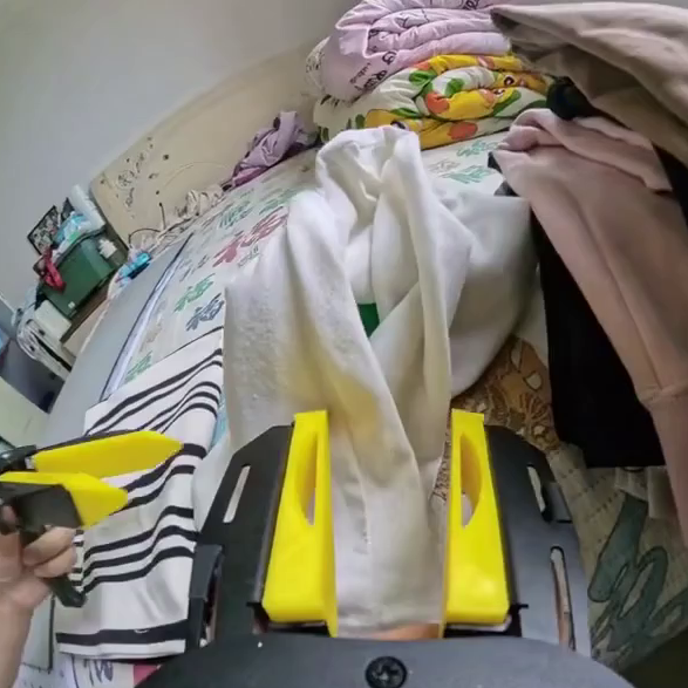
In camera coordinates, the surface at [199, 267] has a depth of 1026 mm.
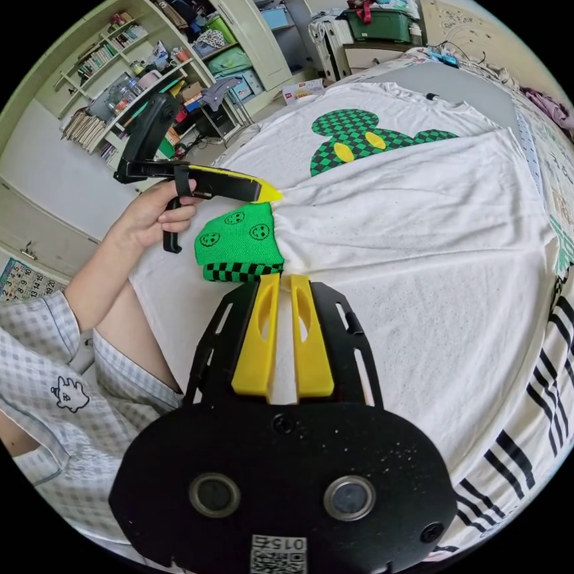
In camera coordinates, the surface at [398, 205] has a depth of 198 mm.
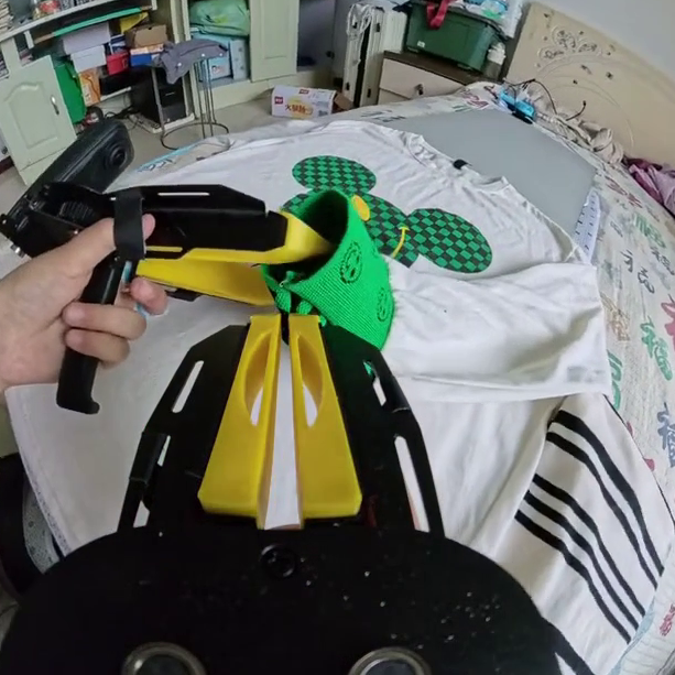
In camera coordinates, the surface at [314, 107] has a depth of 1835 mm.
